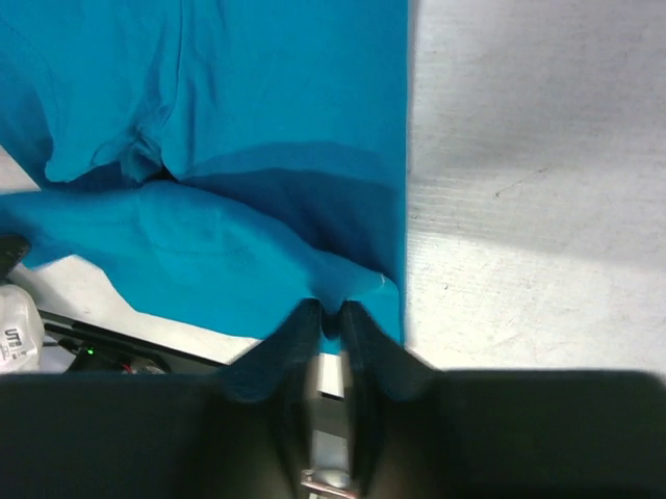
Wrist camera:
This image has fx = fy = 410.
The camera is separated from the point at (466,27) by 113 millimeters.
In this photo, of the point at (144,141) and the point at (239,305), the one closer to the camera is the point at (144,141).
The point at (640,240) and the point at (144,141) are 200 millimeters apart.
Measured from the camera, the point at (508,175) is 146 millimeters away.
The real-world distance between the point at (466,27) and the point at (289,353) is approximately 99 millimeters.
